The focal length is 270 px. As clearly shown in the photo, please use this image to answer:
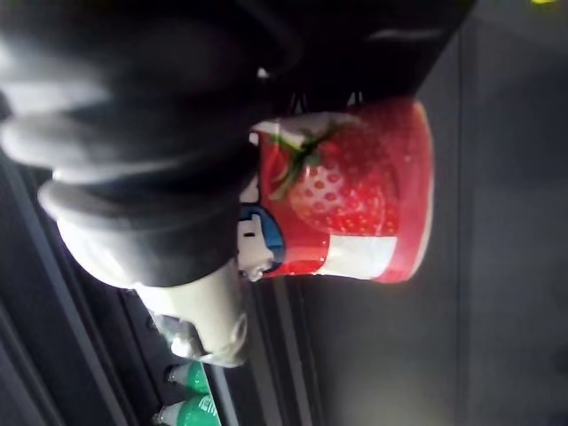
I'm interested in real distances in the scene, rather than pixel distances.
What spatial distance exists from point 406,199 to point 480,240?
0.46 meters

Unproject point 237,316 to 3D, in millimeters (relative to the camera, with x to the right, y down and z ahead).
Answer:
(-13, 30, 87)

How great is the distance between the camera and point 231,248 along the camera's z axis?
75 millimetres

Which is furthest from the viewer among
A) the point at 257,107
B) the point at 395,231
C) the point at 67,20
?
the point at 395,231

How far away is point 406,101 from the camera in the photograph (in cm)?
8.1

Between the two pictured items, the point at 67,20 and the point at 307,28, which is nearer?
the point at 67,20

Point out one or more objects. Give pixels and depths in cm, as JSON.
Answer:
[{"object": "red strawberry tub", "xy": [355, 190], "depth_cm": 8.4}]

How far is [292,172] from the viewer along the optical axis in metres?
0.09

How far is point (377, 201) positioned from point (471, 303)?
0.51 m

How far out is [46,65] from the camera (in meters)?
0.04

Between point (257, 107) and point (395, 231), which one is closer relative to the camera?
point (257, 107)

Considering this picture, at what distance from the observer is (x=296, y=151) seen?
0.275ft

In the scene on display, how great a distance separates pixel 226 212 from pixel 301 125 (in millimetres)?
37

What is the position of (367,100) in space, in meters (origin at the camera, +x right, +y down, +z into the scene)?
(0.031, -0.042, 0.091)

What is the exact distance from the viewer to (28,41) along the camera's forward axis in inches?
1.52

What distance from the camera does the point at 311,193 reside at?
86 millimetres

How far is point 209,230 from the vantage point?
0.218 feet

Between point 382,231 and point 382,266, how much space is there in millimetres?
14
